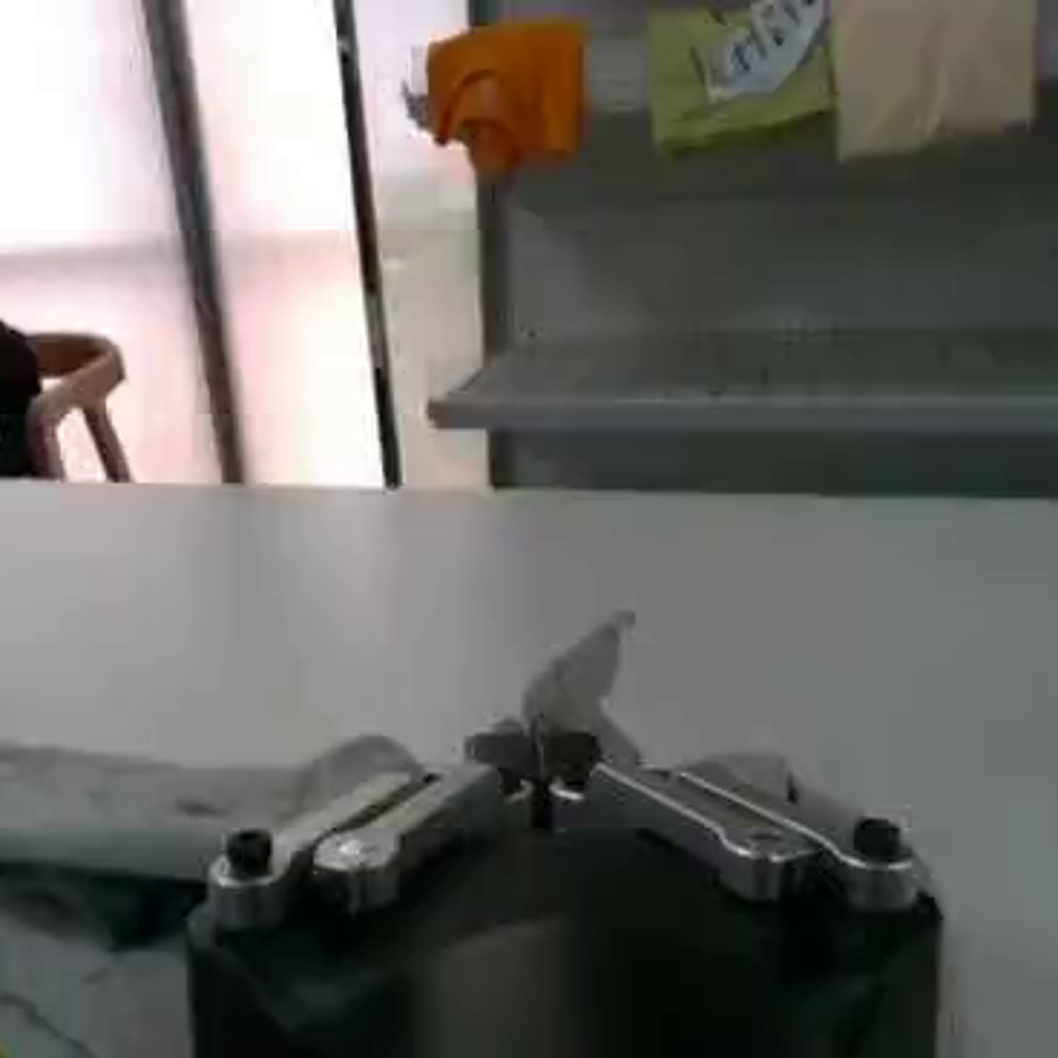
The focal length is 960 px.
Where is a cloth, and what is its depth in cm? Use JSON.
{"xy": [507, 70], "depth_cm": 106.0}
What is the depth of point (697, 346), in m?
1.390
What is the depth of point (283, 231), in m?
1.865
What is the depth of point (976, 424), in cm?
105.8
